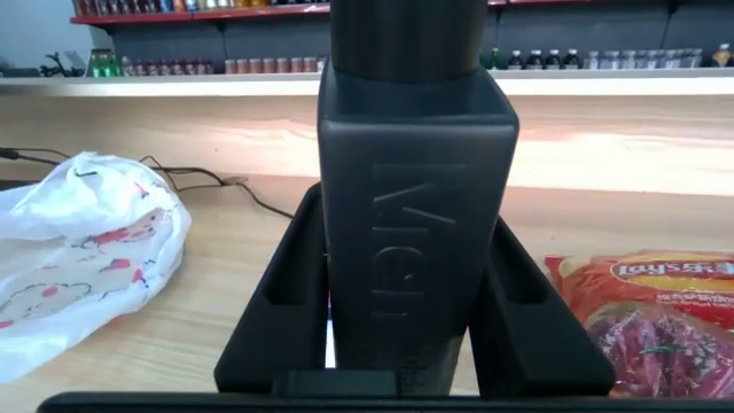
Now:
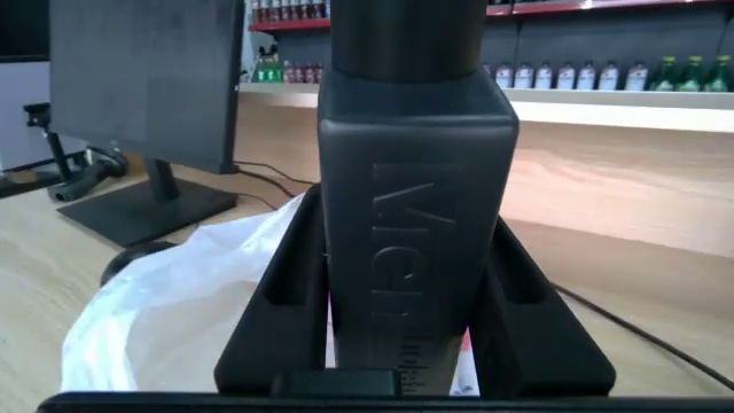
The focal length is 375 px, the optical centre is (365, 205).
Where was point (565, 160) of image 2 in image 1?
[299, 120]
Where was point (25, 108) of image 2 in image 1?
out of view
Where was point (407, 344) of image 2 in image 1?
on the gripper
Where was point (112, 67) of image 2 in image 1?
out of view
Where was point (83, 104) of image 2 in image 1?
out of view
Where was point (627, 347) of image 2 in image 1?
hidden
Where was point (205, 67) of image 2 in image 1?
out of view
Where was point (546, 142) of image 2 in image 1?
[283, 108]
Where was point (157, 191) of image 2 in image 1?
out of view
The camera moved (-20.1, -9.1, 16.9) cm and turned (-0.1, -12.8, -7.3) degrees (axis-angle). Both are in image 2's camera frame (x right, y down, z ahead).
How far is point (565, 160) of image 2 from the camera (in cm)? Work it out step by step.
Match in image 1: (299, 120)
Lens distortion: small
Corrected for the turn = (299, 120) rotated by (0.1, 12.8, 7.3) degrees = (394, 118)
Parallax in x = 394 − 565 = -171 px
Pixels from centre = 394 − 365 = 29 px
Depth = (focal length × move right − pixels from centre × move ahead) ÷ parallax = (375 × (-20.1) − 29 × 16.9) ÷ (-171) = (-7537.5 − 490.1) ÷ (-171) = -8027.6 ÷ (-171) = 46.9 cm
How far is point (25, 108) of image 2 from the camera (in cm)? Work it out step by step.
Match in image 1: out of view, so can't triangulate
Depth ≈ 92.4 cm
